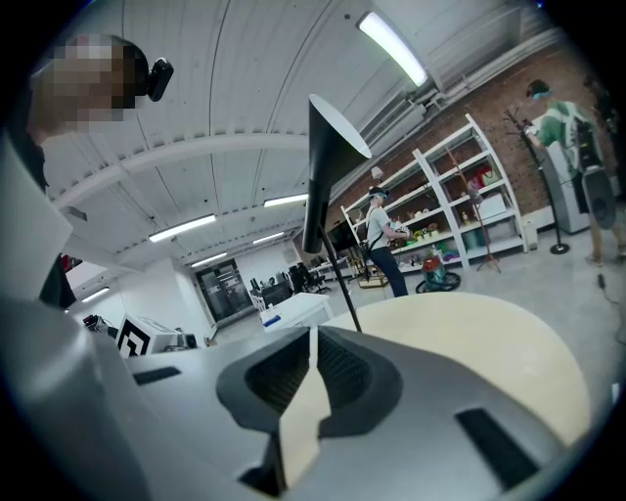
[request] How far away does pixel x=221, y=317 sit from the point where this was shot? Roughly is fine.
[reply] About 428 centimetres
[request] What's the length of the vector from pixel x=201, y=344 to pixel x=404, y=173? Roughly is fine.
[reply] About 611 centimetres
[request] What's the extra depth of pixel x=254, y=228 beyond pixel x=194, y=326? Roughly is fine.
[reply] About 154 centimetres
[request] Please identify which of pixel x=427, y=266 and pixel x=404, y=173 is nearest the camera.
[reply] Pixel x=427, y=266
